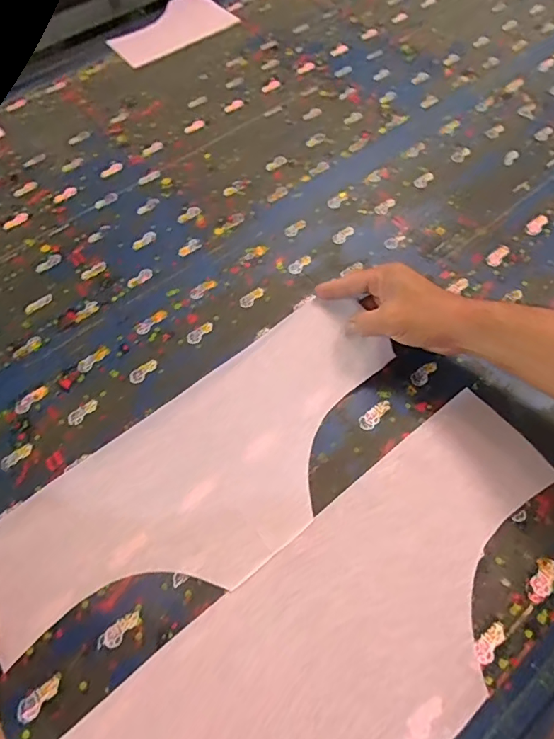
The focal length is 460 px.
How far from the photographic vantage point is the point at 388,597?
400 millimetres

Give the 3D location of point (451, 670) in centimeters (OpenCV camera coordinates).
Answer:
(14.0, 24.3, 37.6)

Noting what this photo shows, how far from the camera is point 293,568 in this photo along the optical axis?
0.407 meters

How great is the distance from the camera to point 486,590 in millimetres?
399

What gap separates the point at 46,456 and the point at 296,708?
1.070 ft

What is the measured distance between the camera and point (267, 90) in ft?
2.503

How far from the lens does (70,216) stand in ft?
2.105

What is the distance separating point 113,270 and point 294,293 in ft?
0.775

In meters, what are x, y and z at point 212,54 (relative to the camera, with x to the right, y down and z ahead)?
(-0.116, -0.569, 0.822)

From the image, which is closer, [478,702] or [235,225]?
[478,702]

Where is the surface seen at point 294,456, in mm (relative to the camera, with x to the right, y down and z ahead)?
(18, 87, 465)

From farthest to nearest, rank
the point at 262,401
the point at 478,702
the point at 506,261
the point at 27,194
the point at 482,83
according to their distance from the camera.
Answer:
the point at 482,83 → the point at 27,194 → the point at 506,261 → the point at 262,401 → the point at 478,702

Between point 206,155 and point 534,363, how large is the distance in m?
0.543

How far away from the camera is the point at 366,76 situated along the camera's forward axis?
30.02 inches

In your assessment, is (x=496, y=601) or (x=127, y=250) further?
(x=127, y=250)

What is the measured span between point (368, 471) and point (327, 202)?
372 mm

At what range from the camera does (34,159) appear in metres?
0.701

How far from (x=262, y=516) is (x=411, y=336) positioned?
22.4 cm

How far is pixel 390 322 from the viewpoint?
17.56 inches

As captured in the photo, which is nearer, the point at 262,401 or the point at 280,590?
the point at 280,590

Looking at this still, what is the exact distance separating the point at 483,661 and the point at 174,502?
296 mm

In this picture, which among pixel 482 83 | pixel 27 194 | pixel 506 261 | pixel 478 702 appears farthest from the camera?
pixel 482 83

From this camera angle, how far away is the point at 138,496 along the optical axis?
44.9 cm
